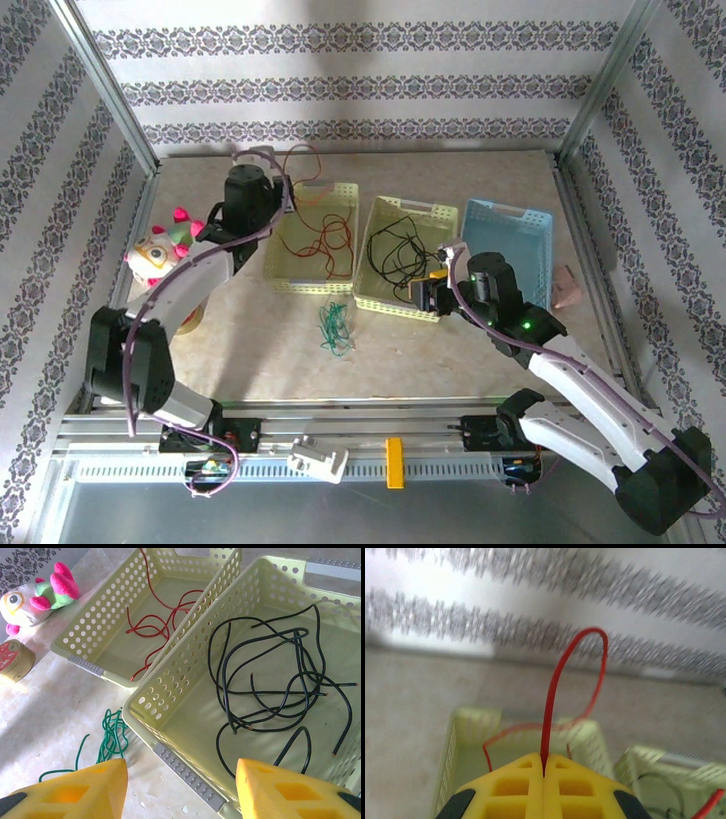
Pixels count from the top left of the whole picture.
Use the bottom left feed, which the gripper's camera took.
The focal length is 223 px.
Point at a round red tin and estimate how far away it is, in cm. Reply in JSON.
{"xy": [14, 658], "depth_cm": 45.4}
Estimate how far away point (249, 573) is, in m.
0.302
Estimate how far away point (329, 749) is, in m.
0.236
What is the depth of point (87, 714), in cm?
37.0
